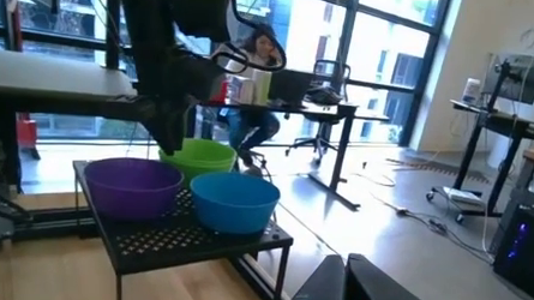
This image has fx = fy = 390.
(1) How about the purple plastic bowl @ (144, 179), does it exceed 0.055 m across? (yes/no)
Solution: yes
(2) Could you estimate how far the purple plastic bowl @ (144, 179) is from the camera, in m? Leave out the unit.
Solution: 0.542
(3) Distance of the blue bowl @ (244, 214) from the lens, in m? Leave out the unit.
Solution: 0.477
